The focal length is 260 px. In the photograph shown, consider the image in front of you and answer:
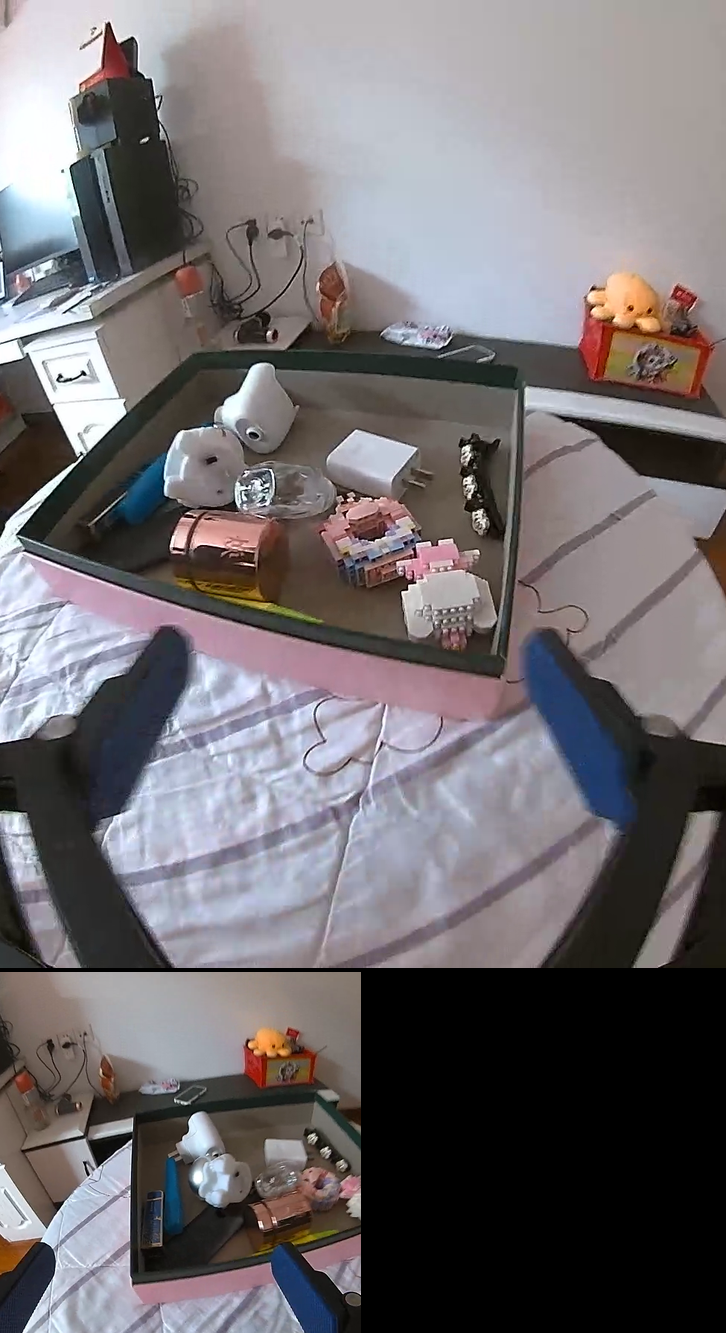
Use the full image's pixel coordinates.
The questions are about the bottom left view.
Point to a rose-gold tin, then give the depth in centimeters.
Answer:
(279, 1214), 21.3 centimeters

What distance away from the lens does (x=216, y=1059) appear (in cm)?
129.1

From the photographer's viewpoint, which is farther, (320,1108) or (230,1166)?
(320,1108)

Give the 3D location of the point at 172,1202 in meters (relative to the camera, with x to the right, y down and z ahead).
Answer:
(-0.008, 0.051, 0.262)

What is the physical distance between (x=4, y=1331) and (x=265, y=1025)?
1452 mm

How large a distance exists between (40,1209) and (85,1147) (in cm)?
37.8

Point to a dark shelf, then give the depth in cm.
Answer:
[231, 1088], 120.7 cm

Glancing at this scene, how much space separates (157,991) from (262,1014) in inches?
21.26

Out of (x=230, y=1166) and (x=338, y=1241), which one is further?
(x=230, y=1166)

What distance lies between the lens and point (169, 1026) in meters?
1.148

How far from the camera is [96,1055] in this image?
3.825 ft

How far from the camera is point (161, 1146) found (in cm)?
36.8

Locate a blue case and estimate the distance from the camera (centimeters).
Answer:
(174, 1199), 26.5 centimeters

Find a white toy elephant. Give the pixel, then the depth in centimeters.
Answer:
(224, 1182), 23.9 centimeters

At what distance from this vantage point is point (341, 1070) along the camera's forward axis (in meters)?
1.424

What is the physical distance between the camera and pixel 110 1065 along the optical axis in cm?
115.5

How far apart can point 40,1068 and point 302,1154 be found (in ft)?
4.095

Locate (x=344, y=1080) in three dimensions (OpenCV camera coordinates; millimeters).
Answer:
(1121, -504, 1474)

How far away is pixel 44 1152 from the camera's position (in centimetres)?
99.4

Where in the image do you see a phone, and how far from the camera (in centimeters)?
[190,1094], 117.9 centimeters

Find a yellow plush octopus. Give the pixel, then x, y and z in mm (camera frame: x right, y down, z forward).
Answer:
(271,1043), at (422, -503, 1075)

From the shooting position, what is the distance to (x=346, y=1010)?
1170mm

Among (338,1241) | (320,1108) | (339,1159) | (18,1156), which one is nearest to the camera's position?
(338,1241)
